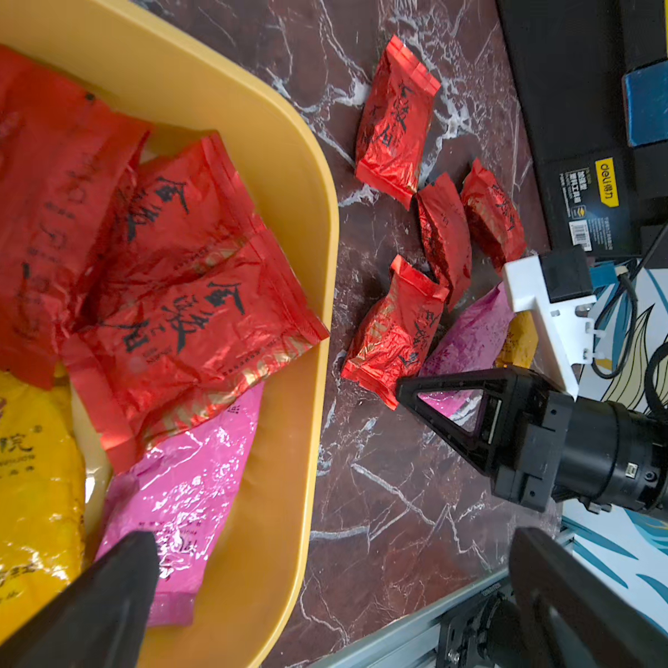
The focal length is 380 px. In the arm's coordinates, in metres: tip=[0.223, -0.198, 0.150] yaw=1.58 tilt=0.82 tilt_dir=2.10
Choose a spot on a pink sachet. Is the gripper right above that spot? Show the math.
Pink sachet: pixel (172, 497)
Where the gripper would land: (181, 436)
Gap right in the image ≈ -0.004 m
Gap up in the image ≈ -0.026 m
Image right, in the arm's axes = (cos(yaw), sin(yaw)) = (cos(1.58), sin(1.58)) = (-0.009, 1.000)
Image up, in the arm's axes = (-sin(yaw), cos(yaw)) = (-1.000, -0.009)
Move = gap right * image right + gap up * image up = -0.004 * (-0.009, 1.000) + (-0.026) * (-1.000, -0.009) = (0.026, -0.004) m
Target = tip + move = (0.223, -0.198) + (0.026, -0.004) = (0.249, -0.202) m
Length of the move = sqrt(0.026^2 + (-0.004)^2) = 0.026 m
Lined up (within 0.02 m)? 0.026 >= 0.02, so no
